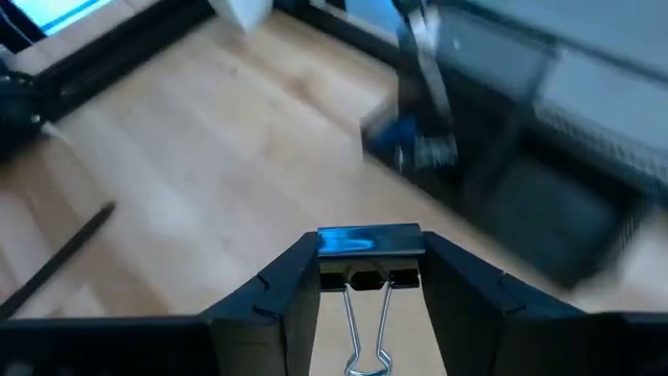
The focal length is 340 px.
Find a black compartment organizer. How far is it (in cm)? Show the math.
Pixel: (532, 186)
Edges: (404, 59), (638, 222)
Size in the image = √((638 - 404)² + (222 - 59)²) = 285 px
True size ≈ 22.2 cm
Distance from the camera = focal length · true size / size in the image = 340 · 22.2 / 285 = 26.5 cm
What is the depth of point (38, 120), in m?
0.378
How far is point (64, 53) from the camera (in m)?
0.442
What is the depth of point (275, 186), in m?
0.323
